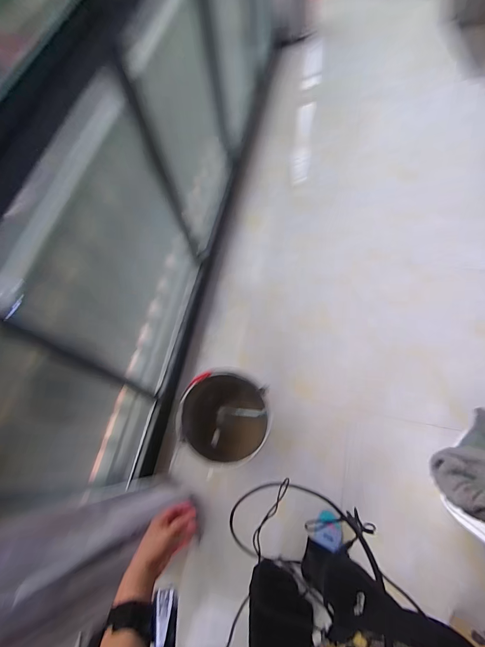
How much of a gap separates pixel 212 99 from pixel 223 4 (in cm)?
38.2

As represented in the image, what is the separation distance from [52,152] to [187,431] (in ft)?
2.94

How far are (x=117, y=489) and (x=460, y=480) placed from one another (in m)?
1.04

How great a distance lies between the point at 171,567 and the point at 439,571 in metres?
0.92

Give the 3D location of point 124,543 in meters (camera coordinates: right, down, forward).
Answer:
(-0.268, 0.495, 0.669)

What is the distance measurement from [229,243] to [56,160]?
5.442 feet

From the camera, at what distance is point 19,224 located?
2.160ft

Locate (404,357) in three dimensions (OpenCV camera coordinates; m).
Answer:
(0.747, 0.157, 1.417)

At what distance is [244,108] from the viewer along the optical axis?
1.83 meters

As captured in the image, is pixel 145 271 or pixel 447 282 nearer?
pixel 145 271

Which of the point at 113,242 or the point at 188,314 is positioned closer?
the point at 113,242

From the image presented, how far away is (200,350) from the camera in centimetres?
150.2

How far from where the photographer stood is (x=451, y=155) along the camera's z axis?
202.7 centimetres

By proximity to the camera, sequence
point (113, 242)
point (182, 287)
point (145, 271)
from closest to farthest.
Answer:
point (113, 242)
point (145, 271)
point (182, 287)

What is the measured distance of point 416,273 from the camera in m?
1.65

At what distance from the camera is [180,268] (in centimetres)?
140.3

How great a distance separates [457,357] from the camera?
4.501 ft

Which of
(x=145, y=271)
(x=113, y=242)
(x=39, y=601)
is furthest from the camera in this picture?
(x=145, y=271)

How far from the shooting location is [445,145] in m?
2.06

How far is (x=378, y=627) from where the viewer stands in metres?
0.75

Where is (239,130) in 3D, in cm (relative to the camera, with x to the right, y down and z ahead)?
(-2.2, -110.5, 176.3)

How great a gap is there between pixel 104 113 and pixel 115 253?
418 mm

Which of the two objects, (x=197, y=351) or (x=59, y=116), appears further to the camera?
(x=197, y=351)
